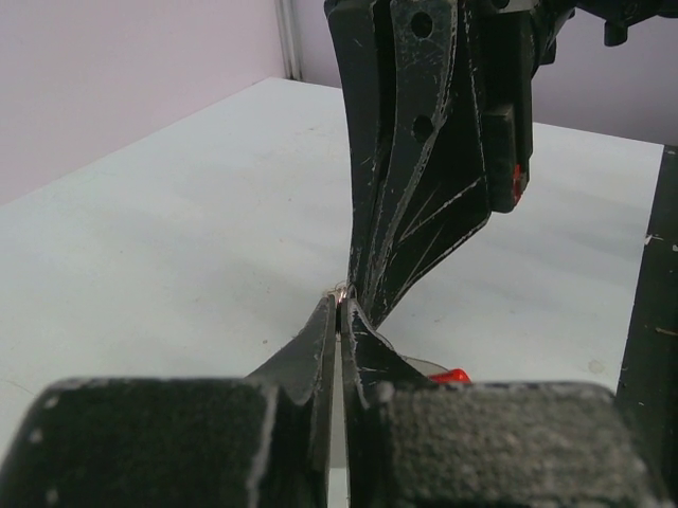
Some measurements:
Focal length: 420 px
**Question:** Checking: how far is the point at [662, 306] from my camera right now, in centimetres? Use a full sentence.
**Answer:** The distance between the lens and the point at [662, 306] is 36.0 cm.

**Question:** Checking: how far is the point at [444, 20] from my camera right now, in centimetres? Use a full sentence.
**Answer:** The distance between the lens and the point at [444, 20] is 12.8 cm.

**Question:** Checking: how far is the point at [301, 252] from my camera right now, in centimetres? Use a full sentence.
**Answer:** The distance between the lens and the point at [301, 252] is 42.7 cm.

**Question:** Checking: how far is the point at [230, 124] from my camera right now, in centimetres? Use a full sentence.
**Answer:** The distance between the lens and the point at [230, 124] is 68.8 cm.

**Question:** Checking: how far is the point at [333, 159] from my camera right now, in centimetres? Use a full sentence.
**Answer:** The distance between the lens and the point at [333, 159] is 57.5 cm.

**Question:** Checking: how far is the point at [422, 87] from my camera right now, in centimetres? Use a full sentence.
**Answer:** The distance between the lens and the point at [422, 87] is 14.2 cm.

